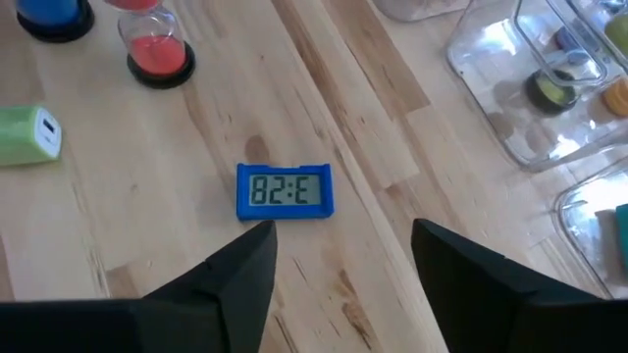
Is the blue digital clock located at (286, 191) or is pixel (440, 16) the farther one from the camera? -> It's pixel (440, 16).
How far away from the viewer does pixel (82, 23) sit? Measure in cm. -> Estimated at 23.0 centimetres.
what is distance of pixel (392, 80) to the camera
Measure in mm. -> 271 millimetres from the camera.
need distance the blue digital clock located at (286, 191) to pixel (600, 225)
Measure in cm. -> My estimate is 26.1 centimetres.
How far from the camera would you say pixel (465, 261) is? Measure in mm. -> I'd estimate 75 millimetres.
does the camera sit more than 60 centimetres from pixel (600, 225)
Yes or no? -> No
